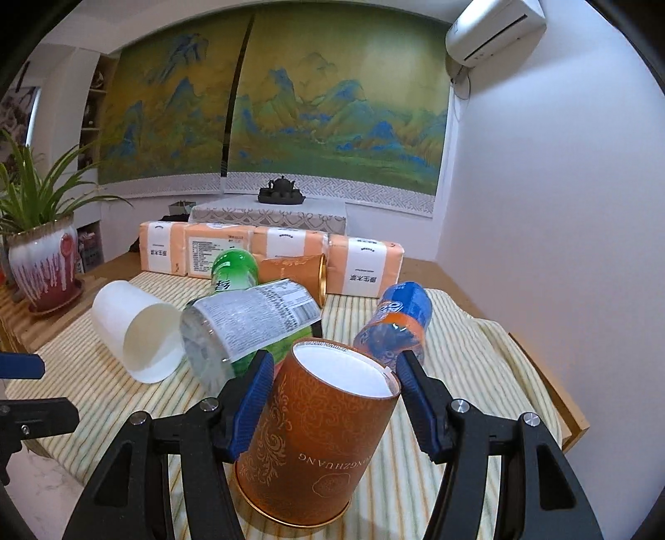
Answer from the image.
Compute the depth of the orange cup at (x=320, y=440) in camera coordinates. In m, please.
Looks like 0.087 metres.
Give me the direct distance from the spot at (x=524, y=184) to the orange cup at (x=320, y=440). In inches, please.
48.3 inches or so.
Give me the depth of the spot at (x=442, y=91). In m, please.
1.298 metres.
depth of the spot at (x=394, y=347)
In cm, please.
Somewhere near 22.1 centimetres.
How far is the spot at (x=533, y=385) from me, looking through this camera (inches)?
The spot at (x=533, y=385) sits about 9.5 inches away.
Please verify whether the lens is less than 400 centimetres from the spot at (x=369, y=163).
yes
